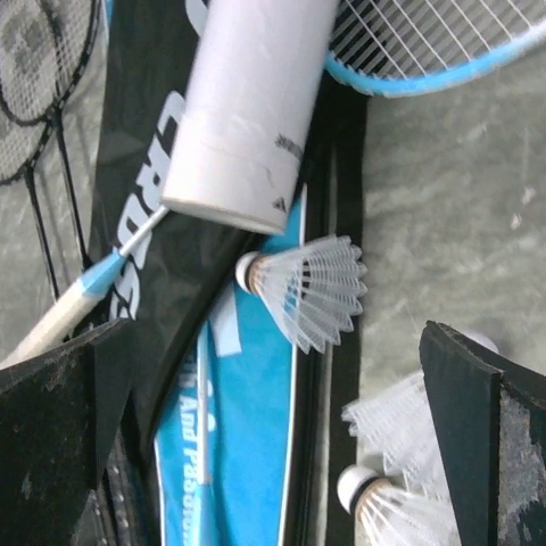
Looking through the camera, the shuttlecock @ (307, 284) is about 275 millimetres away.
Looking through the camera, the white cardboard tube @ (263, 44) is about 235 millimetres away.
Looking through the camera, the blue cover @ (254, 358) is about 328 millimetres away.
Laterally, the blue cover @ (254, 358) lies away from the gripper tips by 24 millimetres to the left.
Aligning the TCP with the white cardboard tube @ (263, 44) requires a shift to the left.
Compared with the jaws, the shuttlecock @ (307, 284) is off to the right.
